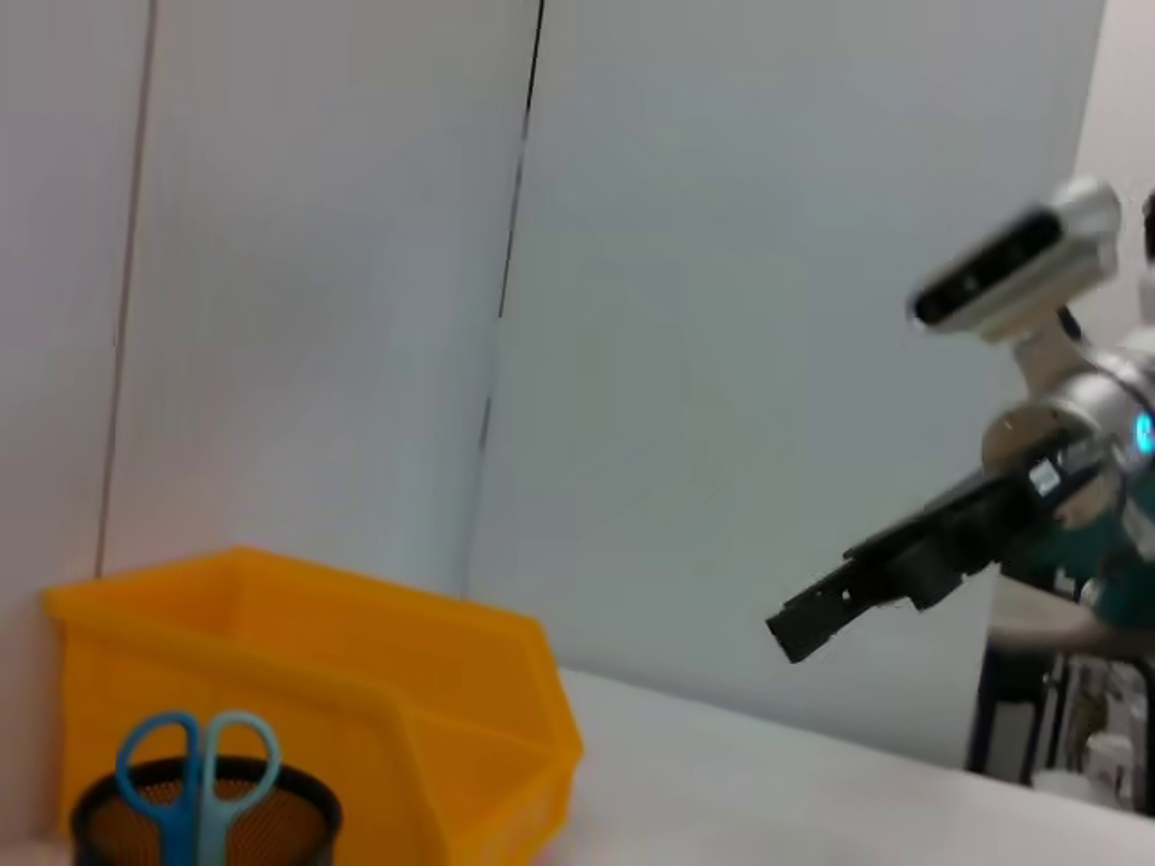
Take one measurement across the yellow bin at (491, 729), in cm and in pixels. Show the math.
Physical size ≈ 24.1 cm
Edge pixels: (63, 674), (581, 748)
Apparent size = √((581 - 63)² + (748 - 674)²) = 523 px
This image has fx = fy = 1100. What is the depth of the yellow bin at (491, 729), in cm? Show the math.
Distance = focal length · physical size / apparent size = 1100 · 24.1 / 523 = 50.7 cm
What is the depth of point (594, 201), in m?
0.856
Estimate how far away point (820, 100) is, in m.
0.789
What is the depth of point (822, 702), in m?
0.816
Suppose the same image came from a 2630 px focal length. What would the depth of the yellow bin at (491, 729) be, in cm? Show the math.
Distance = focal length · physical size / apparent size = 2630 · 24.1 / 523 = 121.2 cm
